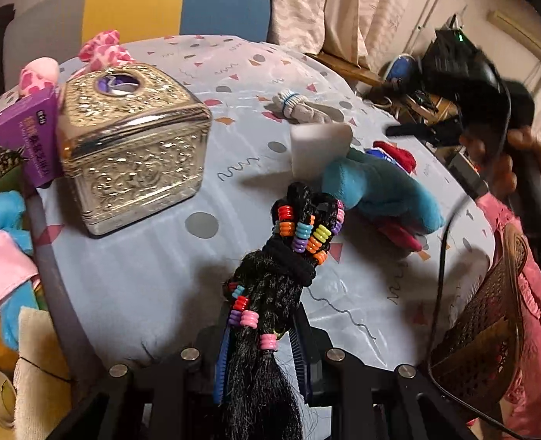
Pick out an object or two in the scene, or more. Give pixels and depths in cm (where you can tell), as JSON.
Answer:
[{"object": "ornate silver box", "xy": [131, 146], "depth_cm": 13.8}, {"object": "purple carton", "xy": [15, 138]}, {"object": "white foam block", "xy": [319, 148], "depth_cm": 23.2}, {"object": "black braided hairpiece", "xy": [283, 278], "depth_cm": 10.8}, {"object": "blue plush toy", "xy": [384, 196], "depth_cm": 24.2}, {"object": "round table", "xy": [139, 278], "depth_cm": 16.4}]

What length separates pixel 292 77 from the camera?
50.8 centimetres

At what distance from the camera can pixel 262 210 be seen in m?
0.24

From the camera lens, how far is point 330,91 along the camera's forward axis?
512 millimetres

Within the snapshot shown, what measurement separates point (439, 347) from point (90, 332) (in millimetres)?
341

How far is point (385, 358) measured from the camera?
171 mm

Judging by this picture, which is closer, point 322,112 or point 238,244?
point 238,244

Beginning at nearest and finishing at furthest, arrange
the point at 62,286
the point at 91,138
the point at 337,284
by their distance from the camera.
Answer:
the point at 91,138 < the point at 62,286 < the point at 337,284

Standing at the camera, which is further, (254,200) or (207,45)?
(207,45)

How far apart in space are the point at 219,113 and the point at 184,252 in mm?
259

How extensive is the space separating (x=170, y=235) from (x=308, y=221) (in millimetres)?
134

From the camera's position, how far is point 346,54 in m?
0.98

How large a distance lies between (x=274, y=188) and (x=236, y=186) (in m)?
0.04

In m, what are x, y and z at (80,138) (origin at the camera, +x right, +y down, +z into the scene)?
(-0.118, -0.056, 0.109)

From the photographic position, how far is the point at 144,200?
0.18 meters

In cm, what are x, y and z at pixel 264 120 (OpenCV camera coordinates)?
(-0.9, -16.6, 37.3)

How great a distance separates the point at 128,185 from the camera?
0.518 ft

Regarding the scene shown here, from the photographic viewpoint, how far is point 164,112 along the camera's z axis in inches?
5.68
